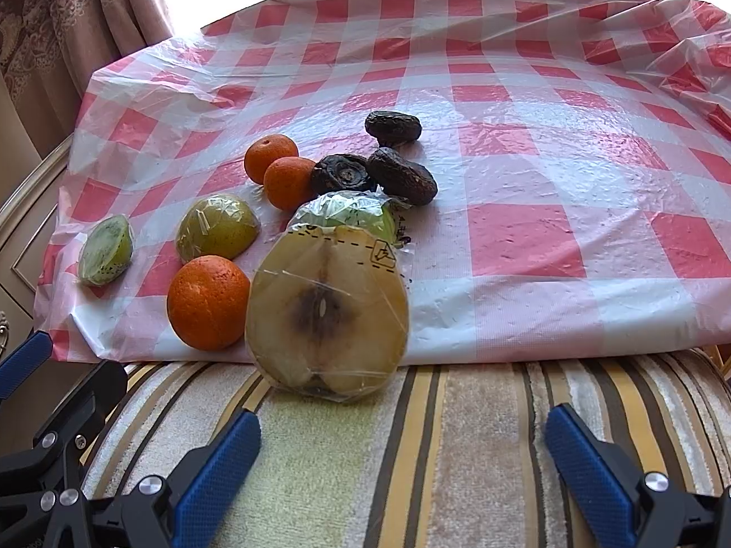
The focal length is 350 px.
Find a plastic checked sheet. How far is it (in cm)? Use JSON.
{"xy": [612, 145], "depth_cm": 21.5}
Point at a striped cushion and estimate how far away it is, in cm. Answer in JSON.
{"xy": [406, 529], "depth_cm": 8.4}
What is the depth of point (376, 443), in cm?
10.9
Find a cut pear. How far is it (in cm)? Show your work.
Pixel: (328, 301)
Edges: (316, 394), (342, 226)
Apparent size = sqrt((342 - 316)^2 + (394 - 226)^2) = 170 px
Actual size: about 6.1 cm
Depth = focal length * actual size / apparent size = 350 * 6.1 / 170 = 12.6 cm
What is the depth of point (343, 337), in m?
0.12
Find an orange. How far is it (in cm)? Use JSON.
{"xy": [207, 294], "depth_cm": 13.2}
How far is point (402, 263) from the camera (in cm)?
16.9
